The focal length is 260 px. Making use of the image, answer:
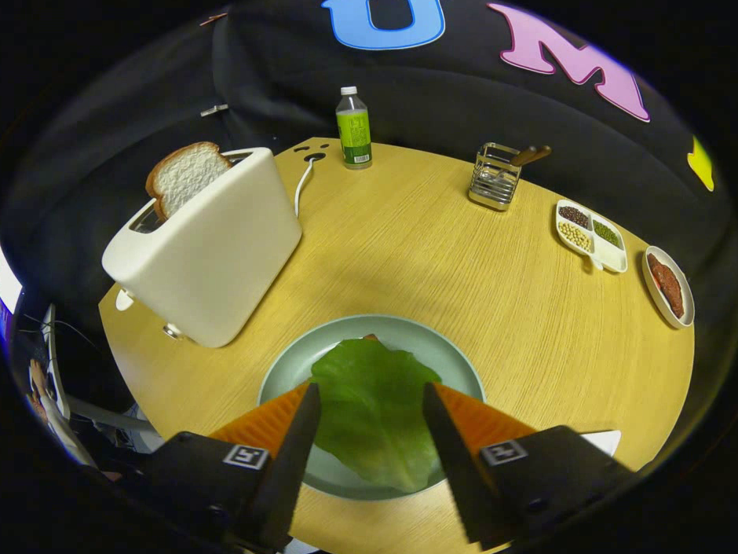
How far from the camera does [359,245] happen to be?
1.134ft

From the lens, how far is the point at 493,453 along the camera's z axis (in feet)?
0.190

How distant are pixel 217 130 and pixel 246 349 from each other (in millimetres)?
912

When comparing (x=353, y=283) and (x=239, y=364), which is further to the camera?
(x=353, y=283)

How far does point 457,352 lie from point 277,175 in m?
0.276

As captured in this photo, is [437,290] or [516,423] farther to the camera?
[437,290]

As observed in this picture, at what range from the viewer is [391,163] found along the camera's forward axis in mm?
527

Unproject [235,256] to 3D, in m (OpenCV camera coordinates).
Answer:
(-0.130, -0.024, 0.228)

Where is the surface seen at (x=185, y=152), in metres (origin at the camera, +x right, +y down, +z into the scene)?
(-0.172, -0.138, 0.168)

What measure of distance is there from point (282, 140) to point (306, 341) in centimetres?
90.0

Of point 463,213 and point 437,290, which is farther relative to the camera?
point 463,213

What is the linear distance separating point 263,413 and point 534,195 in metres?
0.579

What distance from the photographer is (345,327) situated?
0.772 feet

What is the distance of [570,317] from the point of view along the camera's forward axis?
0.808ft

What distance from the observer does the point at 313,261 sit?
13.06 inches

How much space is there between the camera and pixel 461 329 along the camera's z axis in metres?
0.254

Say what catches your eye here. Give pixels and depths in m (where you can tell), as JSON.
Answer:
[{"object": "green lettuce leaf", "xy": [373, 408]}, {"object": "cream toaster", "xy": [209, 247], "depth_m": 0.192}, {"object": "pale green plate", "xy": [459, 364], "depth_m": 0.209}, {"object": "round wooden table", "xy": [413, 247], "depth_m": 0.339}, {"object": "metal rack", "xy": [495, 177], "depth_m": 0.362}, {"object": "green bottle", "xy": [354, 129], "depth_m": 0.419}]

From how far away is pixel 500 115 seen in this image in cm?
40.3
